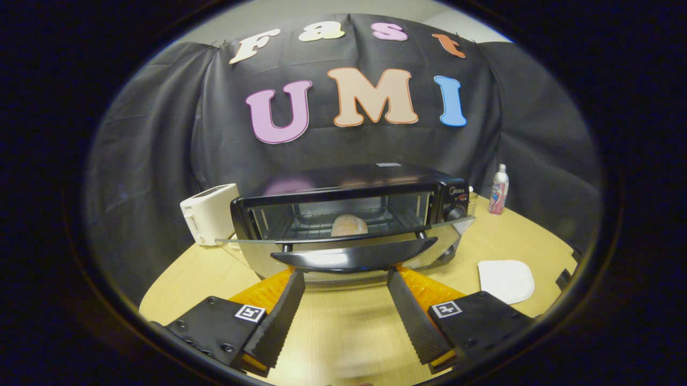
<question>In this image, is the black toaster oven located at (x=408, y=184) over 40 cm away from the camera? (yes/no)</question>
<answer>no</answer>
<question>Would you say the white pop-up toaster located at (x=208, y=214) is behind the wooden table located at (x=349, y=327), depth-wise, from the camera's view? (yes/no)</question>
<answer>yes</answer>
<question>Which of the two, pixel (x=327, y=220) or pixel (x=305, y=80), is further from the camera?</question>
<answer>pixel (x=305, y=80)</answer>
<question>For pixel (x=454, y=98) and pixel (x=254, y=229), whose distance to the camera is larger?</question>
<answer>pixel (x=454, y=98)</answer>
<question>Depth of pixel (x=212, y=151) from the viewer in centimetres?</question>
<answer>63.2 cm</answer>
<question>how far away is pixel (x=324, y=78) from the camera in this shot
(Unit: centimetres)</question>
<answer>55.5 cm</answer>
